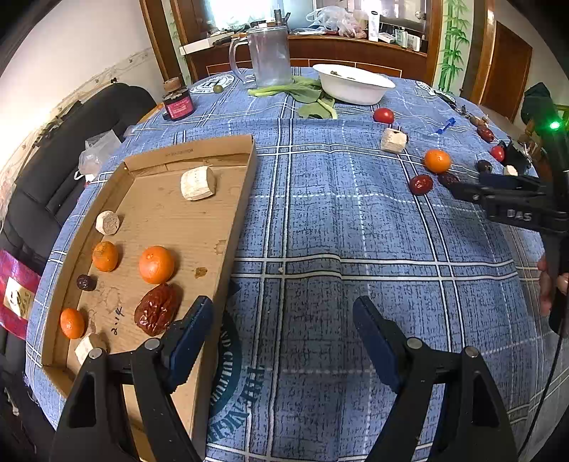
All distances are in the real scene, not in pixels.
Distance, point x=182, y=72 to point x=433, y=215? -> Approximately 162.3 centimetres.
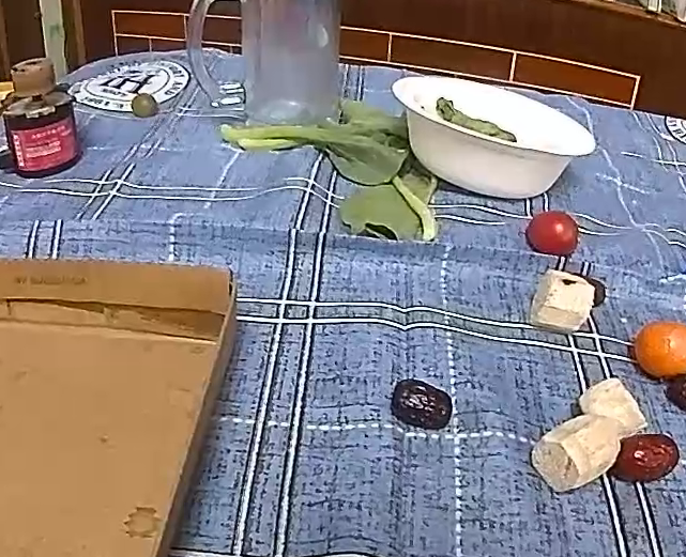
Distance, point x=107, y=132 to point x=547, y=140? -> Approximately 36.7 centimetres.
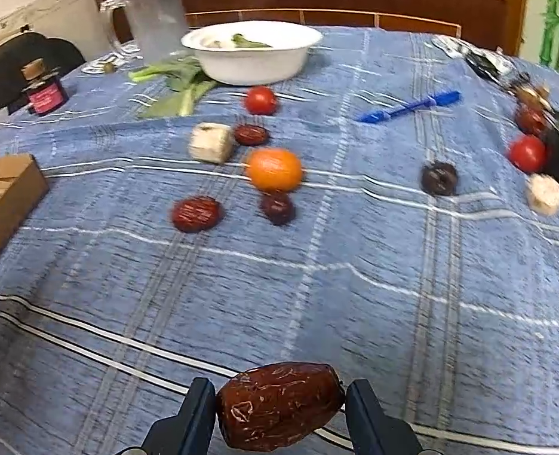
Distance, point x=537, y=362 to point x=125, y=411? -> Approximately 20.6 centimetres.
